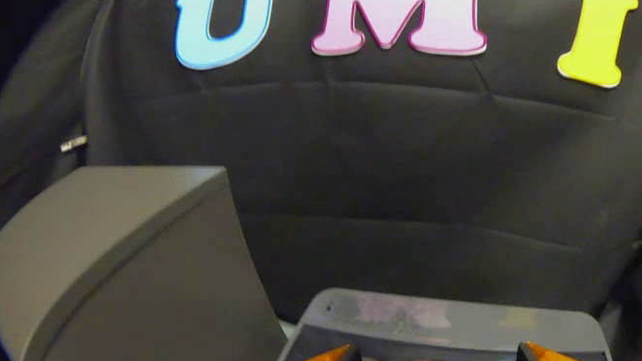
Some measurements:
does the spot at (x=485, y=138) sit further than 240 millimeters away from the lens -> yes
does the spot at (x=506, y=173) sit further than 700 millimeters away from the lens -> no
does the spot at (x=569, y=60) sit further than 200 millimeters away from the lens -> yes
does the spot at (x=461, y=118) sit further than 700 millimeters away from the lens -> no
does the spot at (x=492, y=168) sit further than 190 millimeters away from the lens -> yes
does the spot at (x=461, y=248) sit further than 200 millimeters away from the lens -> yes
